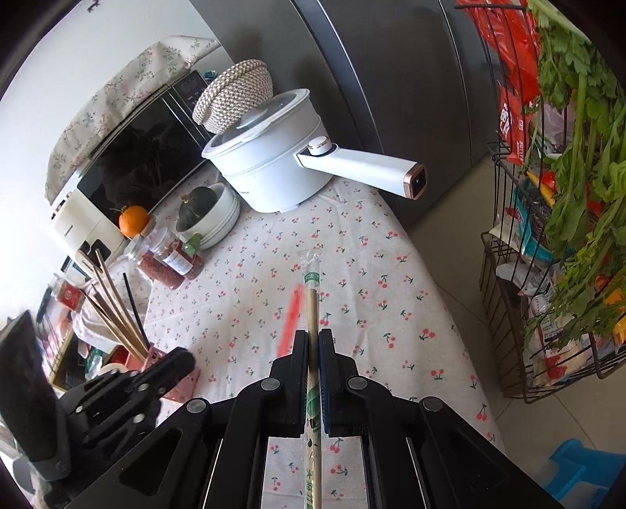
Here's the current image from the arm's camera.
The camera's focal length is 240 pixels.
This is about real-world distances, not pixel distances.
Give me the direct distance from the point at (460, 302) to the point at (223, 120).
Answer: Approx. 63.1 centimetres
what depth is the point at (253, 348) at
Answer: Approx. 31.9 centimetres
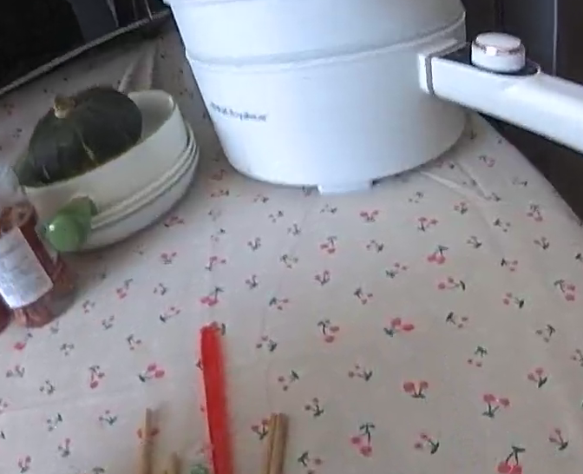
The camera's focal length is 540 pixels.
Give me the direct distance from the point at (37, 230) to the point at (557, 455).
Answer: Approx. 34.8 centimetres
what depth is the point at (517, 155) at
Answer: Approx. 42.2 centimetres
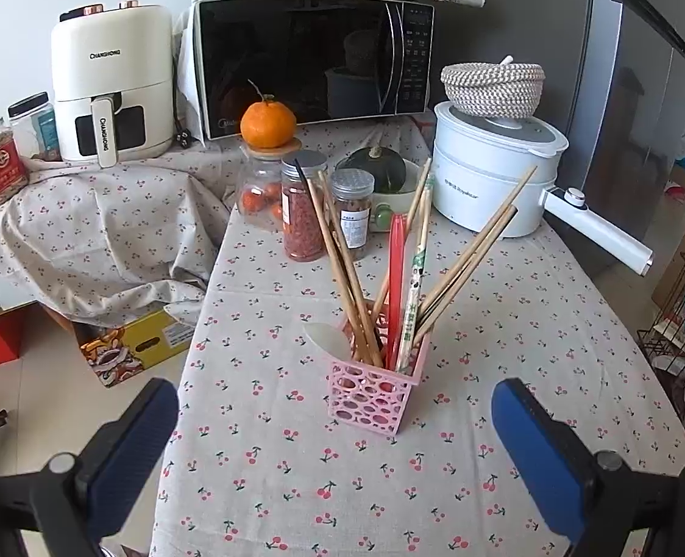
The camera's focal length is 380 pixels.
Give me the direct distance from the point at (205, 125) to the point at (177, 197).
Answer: Approx. 13.3 centimetres
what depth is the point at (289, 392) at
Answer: Approx. 36.9 centimetres
